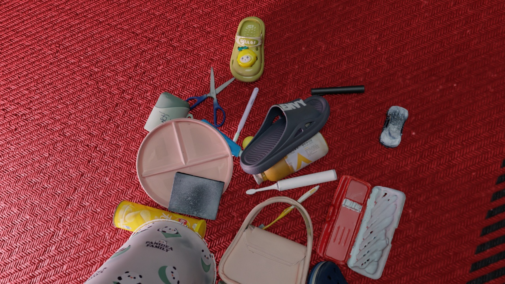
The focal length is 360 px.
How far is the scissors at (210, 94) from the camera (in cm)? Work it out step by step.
Edge pixels: (211, 67), (217, 127)
Actual size across the view ≈ 16.0 cm
Size in pixels = √((217 − 211)² + (127 − 67)²) = 60 px
Depth = focal length × actual size / size in pixels = 360 × 16.0 / 60 = 96.0 cm
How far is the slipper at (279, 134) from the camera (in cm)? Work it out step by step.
Edge pixels: (239, 163), (326, 100)
Actual size across the view ≈ 24.9 cm
Size in pixels = √((326 − 239)² + (163 − 100)²) = 107 px
Depth = focal length × actual size / size in pixels = 360 × 24.9 / 107 = 83.8 cm
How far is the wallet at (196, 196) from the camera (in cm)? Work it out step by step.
Edge pixels: (171, 190), (220, 200)
Actual size across the view ≈ 12.0 cm
Size in pixels = √((220 − 171)² + (200 − 190)²) = 50 px
Depth = focal length × actual size / size in pixels = 360 × 12.0 / 50 = 86.4 cm
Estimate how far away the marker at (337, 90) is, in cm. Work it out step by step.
Edge pixels: (310, 92), (364, 88)
Actual size across the view ≈ 13.6 cm
Size in pixels = √((364 − 310)² + (92 − 88)²) = 54 px
Depth = focal length × actual size / size in pixels = 360 × 13.6 / 54 = 90.7 cm
